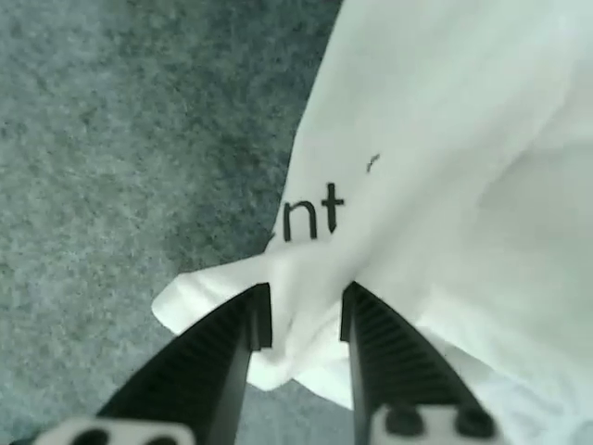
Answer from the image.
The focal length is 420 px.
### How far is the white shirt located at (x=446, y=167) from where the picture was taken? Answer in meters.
0.129 m.

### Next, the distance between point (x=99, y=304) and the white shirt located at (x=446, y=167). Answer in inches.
5.5 in.

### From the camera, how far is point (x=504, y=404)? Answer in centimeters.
15.3 cm.

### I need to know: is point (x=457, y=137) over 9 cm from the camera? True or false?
True.

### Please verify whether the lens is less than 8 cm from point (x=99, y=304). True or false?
False.

